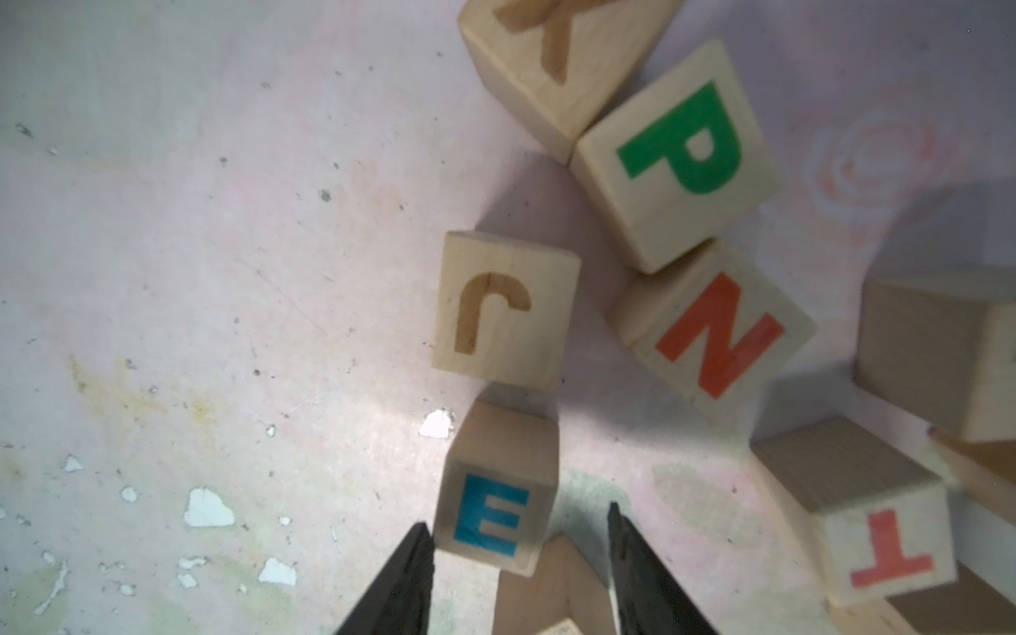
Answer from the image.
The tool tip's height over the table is 1.1 in.
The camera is 4.2 in above the table.
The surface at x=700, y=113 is 1.1 in above the table.
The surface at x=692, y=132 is 1.1 in above the table.
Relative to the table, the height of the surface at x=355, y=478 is 0.0 in.
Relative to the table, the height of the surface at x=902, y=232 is 0.0 in.
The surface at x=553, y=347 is 1.1 in above the table.
